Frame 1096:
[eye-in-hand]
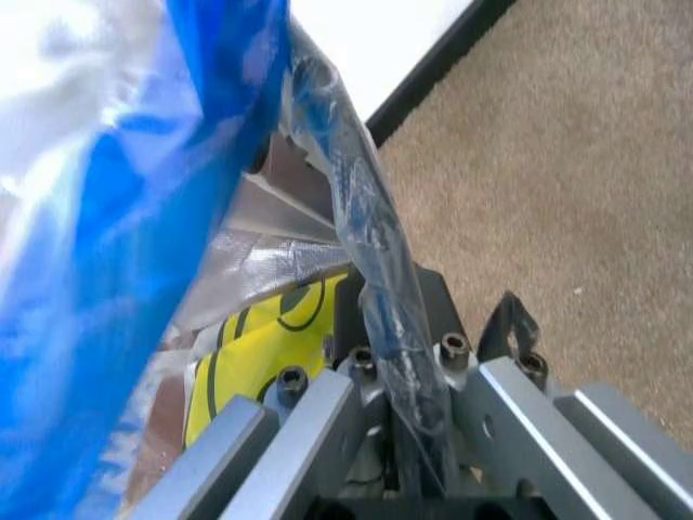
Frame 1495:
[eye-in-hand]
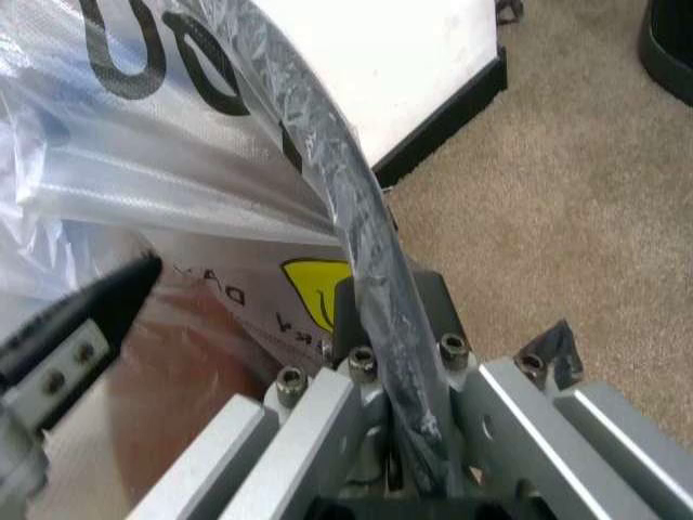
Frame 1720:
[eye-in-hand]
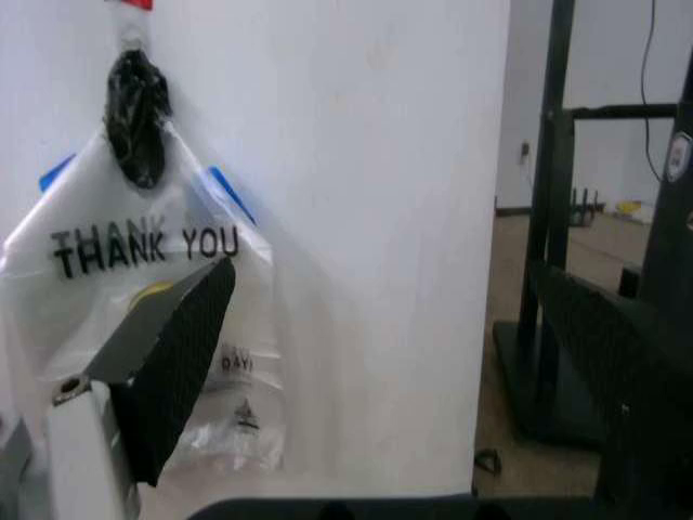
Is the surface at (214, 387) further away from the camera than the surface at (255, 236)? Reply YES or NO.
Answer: YES
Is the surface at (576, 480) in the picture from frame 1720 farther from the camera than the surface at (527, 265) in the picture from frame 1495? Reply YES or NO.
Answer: YES
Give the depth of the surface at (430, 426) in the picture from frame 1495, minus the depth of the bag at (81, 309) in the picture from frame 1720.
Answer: -0.370 meters
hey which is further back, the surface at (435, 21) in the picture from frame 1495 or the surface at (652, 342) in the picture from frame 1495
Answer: the surface at (435, 21) in the picture from frame 1495
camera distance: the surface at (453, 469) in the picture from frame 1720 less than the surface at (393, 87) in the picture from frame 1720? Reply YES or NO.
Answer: NO
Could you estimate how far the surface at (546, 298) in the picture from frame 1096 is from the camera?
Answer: about 0.400 meters
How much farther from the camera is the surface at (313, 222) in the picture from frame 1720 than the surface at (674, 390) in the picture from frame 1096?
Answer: 0.187 meters
